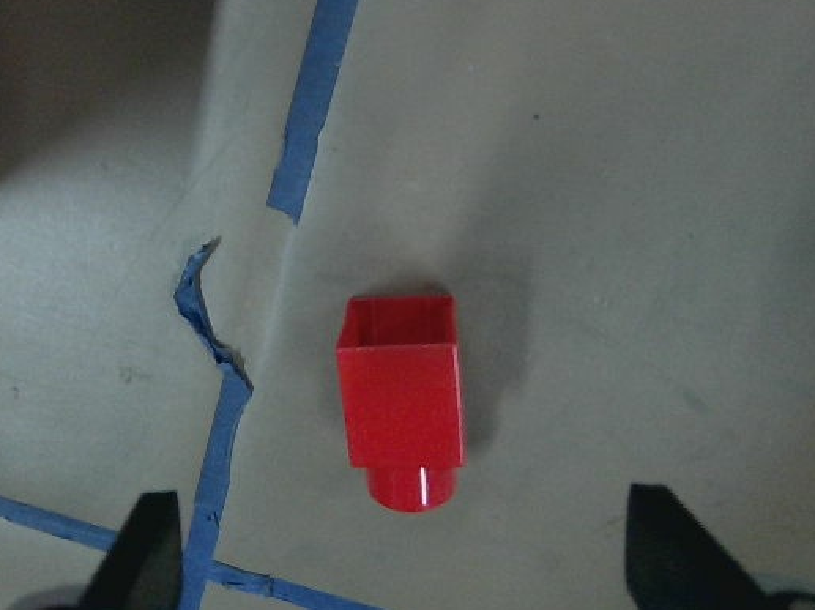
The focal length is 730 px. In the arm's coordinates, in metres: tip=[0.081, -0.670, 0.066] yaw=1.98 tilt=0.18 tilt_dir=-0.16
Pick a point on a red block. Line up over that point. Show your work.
Red block: at (399, 375)
Going straight down, the gripper lands at: (403, 422)
Gap right in the picture ≈ -0.001 m
Gap up in the picture ≈ 0.013 m
Picture right, in the arm's axes = (cos(yaw), sin(yaw)) = (cos(1.98), sin(1.98)) = (-0.398, 0.917)
Picture up, in the arm's axes = (-sin(yaw), cos(yaw)) = (-0.917, -0.398)
Move = gap right × picture right + gap up × picture up = -0.001 × (-0.398, 0.917) + 0.013 × (-0.917, -0.398) = (-0.012, -0.006) m
New position = tip + move = (0.081, -0.670) + (-0.012, -0.006) = (0.069, -0.676) m
Distance to move = √((-0.012)² + (-0.006)²) = 0.013 m
Lined up already (within 0.02 m)? 0.013 < 0.02, so yes
